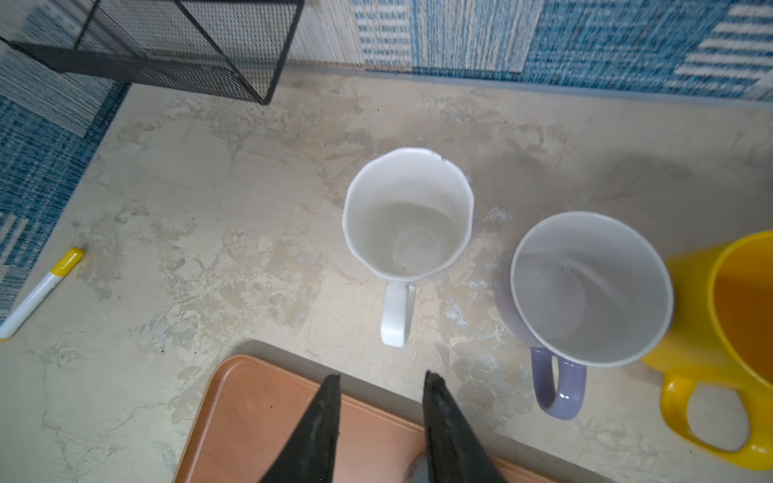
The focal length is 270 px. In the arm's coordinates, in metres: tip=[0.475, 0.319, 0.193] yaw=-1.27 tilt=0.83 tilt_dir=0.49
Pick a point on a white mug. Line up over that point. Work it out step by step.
White mug: pixel (406, 186)
Going straight down, the gripper lands at: (416, 360)
Gap right in the picture ~ 0.004 m
Gap up in the picture ~ 0.121 m
Picture right, in the arm's axes = (cos(yaw), sin(yaw)) = (cos(-1.27), sin(-1.27)) = (0.296, -0.955)
Picture up, in the arm's axes = (-sin(yaw), cos(yaw)) = (0.955, 0.296)
Move = gap right * picture right + gap up * picture up = 0.004 * (0.296, -0.955) + 0.121 * (0.955, 0.296) = (0.117, 0.032) m
Goal = tip + move = (0.475, 0.319) + (0.117, 0.032) = (0.592, 0.351) m
Distance to move = sqrt(0.117**2 + 0.032**2) = 0.121 m
Lined up before moving (within 0.02 m)? 0.121 >= 0.02, so no
